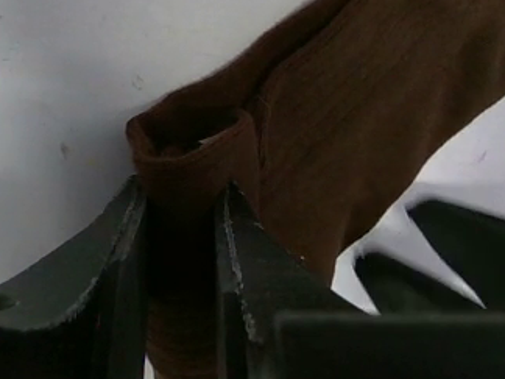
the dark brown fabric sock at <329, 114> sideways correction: 1.5 inches right
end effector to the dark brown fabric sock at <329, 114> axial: 1.2 inches
